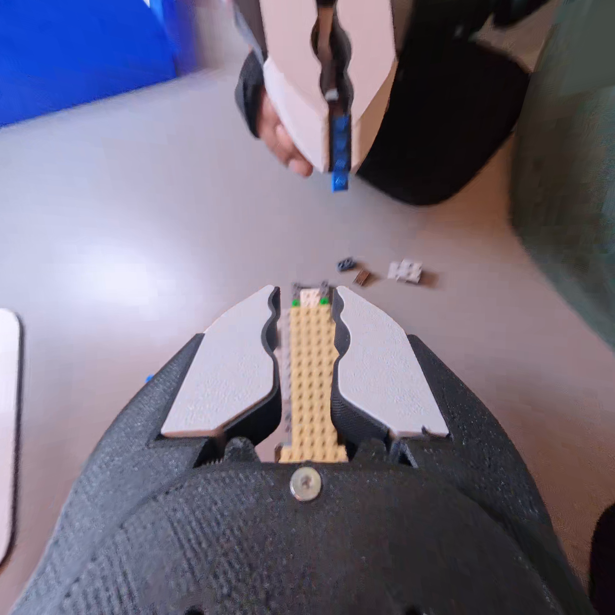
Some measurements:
**Quick one: the thin blue plate near x=340, y=153 or the point at x=519, y=432, which is farther out from the camera?**
The point at x=519, y=432.

**How far into the scene is the long tan brick model near x=311, y=366, counting from the camera? I need it in millimetres.**
201 mm.

**Quick one: depth of the point at x=298, y=44? I need it in millimetres.**
123 mm.

**Camera distance of the point at x=141, y=53? I need it in millimetres.**
280 mm.

**Do you think the point at x=87, y=50 or the point at x=569, y=210 is closer to the camera?**
The point at x=569, y=210.

**Given 70 mm, is the point at x=340, y=112 nearer the camera than that? True or false?**
False.

